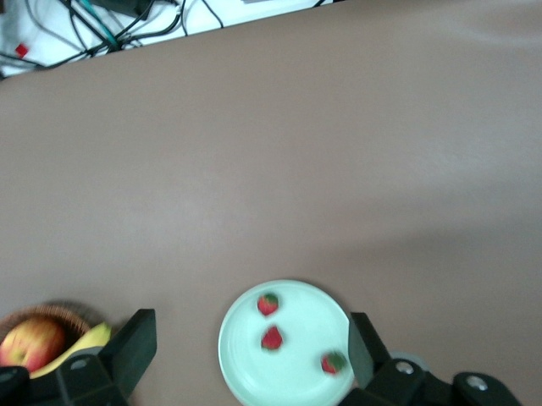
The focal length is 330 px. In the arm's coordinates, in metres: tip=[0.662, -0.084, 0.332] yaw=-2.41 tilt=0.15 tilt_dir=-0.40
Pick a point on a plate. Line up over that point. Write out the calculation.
Plate: pixel (244, 354)
Spot straight below the gripper: (282, 258)
Offset right in the picture ≈ -0.061 m
Offset up in the picture ≈ -0.143 m
Picture right, in the arm's axes = (cos(yaw), sin(yaw)) = (cos(-2.41), sin(-2.41)) = (-0.744, -0.668)
Picture up, in the arm's axes = (-sin(yaw), cos(yaw)) = (0.668, -0.744)
Move = offset right * picture right + offset up * picture up = -0.061 * (-0.744, -0.668) + (-0.143) * (0.668, -0.744) = (-0.050, 0.147) m
New position = tip + move = (0.662, -0.084) + (-0.050, 0.147) = (0.612, 0.063) m
Distance to move = sqrt((-0.050)^2 + 0.147^2) = 0.155 m
Lined up before the move (within 0.02 m)? 0.155 >= 0.02, so no
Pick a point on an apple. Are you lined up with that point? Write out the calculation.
Apple: pixel (33, 342)
Spot straight below the gripper: (282, 258)
Offset right in the picture ≈ -0.345 m
Offset up in the picture ≈ -0.103 m
Picture right, in the arm's axes = (cos(yaw), sin(yaw)) = (cos(-2.41), sin(-2.41)) = (-0.744, -0.668)
Picture up, in the arm's axes = (-sin(yaw), cos(yaw)) = (0.668, -0.744)
Move = offset right * picture right + offset up * picture up = -0.345 * (-0.744, -0.668) + (-0.103) * (0.668, -0.744) = (0.188, 0.307) m
New position = tip + move = (0.662, -0.084) + (0.188, 0.307) = (0.850, 0.223) m
Distance to move = sqrt(0.188^2 + 0.307^2) = 0.360 m
Lined up (within 0.02 m)? 0.360 >= 0.02, so no
